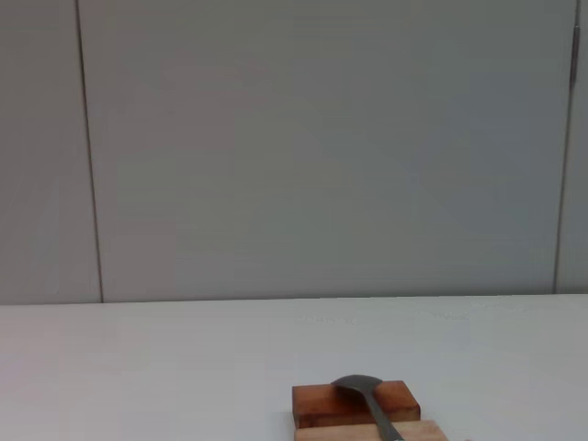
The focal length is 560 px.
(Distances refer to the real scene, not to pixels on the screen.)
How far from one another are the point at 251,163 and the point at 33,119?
0.176 metres

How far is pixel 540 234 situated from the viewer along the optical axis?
491mm

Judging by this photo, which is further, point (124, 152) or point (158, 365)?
point (124, 152)

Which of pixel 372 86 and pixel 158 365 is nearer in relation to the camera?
pixel 158 365

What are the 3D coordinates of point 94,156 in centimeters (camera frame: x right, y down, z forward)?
(-15.9, -5.4, 46.1)

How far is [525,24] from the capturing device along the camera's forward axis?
0.447 meters

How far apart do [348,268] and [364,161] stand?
95 mm

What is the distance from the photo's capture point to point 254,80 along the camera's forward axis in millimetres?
450

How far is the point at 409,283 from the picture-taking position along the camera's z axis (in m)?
0.497

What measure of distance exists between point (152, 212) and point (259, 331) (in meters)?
0.140

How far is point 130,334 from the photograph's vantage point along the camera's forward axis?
421 millimetres

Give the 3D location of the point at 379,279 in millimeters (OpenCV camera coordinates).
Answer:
(81, 50, 495)

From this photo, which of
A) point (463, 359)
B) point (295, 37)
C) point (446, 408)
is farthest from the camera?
point (295, 37)

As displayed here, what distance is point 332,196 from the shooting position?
47.6 centimetres

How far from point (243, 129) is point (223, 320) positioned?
0.156 m

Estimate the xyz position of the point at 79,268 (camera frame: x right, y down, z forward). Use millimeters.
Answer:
(-180, 40, 486)

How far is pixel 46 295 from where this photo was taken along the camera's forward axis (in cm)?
49.1

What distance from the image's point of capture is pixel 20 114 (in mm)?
449

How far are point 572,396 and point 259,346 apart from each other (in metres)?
0.195

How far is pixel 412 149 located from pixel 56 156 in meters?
0.292

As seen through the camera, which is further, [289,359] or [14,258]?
[14,258]

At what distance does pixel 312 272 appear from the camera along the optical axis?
49.2 cm

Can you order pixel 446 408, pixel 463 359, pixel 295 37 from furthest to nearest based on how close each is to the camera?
pixel 295 37
pixel 463 359
pixel 446 408
